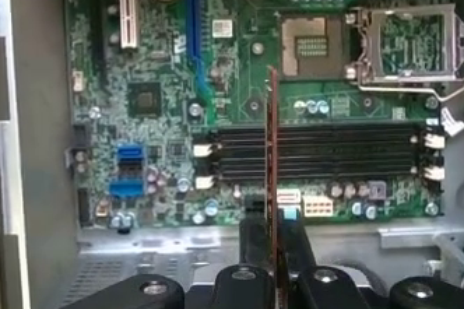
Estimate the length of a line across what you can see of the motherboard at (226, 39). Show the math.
Real size ~ 24.3 cm
Edge pixels: (68, 44), (453, 34)
Size in the image = sqrt((453 - 68)**2 + (44 - 34)**2) = 385 px
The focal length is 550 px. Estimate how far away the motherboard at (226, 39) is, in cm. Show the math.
Depth = focal length * real size / size in the image = 550 * 24.3 / 385 = 34.7 cm
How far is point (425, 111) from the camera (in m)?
0.367
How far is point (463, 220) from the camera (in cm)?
38.4
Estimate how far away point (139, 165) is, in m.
0.359
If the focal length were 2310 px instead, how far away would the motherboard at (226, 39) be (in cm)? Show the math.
Depth = focal length * real size / size in the image = 2310 * 24.3 / 385 = 145.8 cm
